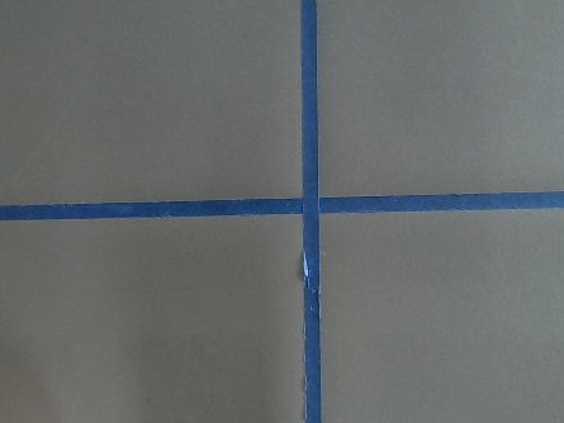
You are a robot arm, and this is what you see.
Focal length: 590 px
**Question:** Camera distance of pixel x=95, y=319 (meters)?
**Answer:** Close to 0.377 meters.

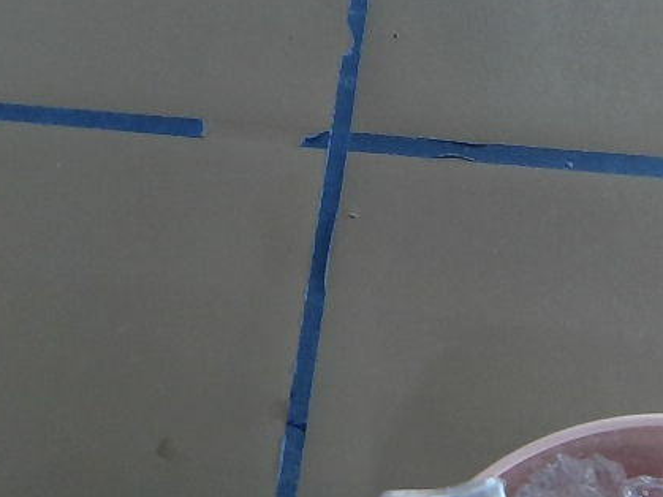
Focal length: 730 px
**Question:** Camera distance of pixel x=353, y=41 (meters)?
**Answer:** Close to 0.376 meters.

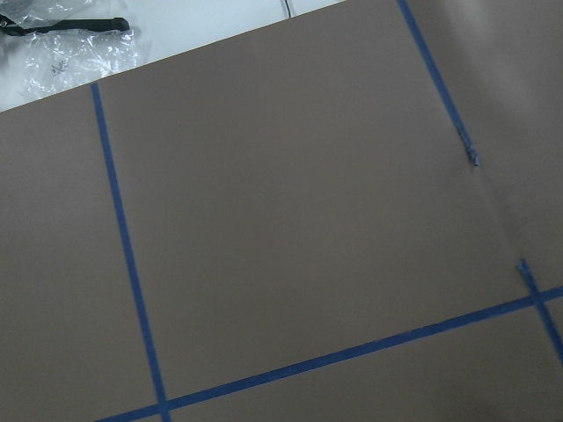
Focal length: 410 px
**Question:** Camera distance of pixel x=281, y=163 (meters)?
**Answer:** Close to 0.470 meters.

